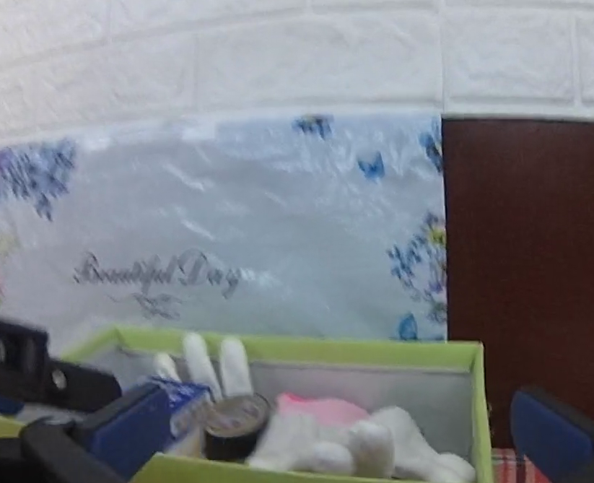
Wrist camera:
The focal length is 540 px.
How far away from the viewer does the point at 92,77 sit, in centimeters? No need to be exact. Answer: 47
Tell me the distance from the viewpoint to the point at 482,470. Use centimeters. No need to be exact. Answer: 19
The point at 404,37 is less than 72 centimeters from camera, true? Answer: yes
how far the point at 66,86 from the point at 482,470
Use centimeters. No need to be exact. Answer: 49
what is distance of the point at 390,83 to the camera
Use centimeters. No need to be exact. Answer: 39
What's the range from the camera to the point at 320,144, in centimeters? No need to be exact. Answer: 39
